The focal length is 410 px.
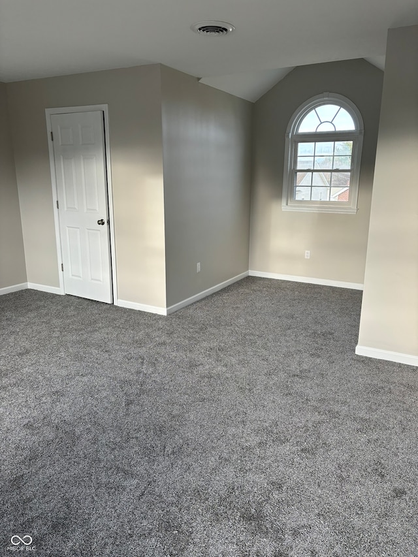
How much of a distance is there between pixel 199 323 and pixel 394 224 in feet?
6.56

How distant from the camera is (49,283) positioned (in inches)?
201

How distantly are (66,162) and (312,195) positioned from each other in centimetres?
310

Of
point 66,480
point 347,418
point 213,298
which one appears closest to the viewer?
point 66,480

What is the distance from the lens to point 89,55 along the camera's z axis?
11.5ft

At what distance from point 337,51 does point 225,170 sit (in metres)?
1.96

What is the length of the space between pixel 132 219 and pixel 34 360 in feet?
5.61

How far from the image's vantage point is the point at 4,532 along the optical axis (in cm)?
172

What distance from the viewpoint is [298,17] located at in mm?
2613

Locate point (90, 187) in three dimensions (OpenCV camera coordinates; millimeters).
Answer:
(-1284, -984, 4414)

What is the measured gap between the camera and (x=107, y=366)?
320 cm

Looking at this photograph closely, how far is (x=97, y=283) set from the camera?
15.2ft

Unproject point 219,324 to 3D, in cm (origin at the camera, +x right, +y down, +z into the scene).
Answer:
(10, 46, 405)

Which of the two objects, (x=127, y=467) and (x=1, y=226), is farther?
(x=1, y=226)

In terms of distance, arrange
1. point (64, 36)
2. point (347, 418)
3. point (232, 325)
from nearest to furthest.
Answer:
1. point (347, 418)
2. point (64, 36)
3. point (232, 325)

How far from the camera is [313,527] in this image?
5.75ft

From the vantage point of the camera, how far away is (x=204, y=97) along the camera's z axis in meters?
4.45

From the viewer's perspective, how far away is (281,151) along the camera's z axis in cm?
546

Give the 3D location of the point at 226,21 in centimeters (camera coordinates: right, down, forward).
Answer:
(11, -168, 267)

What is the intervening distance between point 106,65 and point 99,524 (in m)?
3.73

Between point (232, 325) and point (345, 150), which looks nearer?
point (232, 325)

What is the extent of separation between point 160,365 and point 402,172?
91.5 inches

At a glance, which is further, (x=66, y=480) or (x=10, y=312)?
(x=10, y=312)
